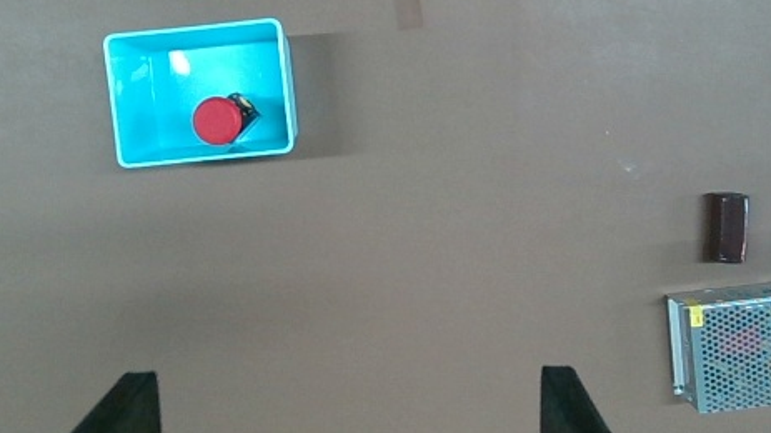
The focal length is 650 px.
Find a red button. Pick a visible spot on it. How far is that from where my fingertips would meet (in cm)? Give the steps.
Where the fingertips would meet: pixel (354, 384), depth ≈ 16.4 cm
Red button: pixel (217, 117), depth ≈ 51.2 cm
Forward = object depth − fingertip depth = 51.2 − 16.4 = 34.8 cm
Right of the fingertips ≈ -13.1 cm
Down from the fingertips ≈ -8.1 cm
Straight-line distance = √(forward² + right² + down²) = √(34.8² + (-13.1)² + (-8.1)²) = 38.1 cm
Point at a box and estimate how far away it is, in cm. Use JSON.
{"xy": [165, 70], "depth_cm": 58.7}
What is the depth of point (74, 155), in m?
0.592
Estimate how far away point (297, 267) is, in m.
0.598
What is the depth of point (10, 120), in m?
0.590
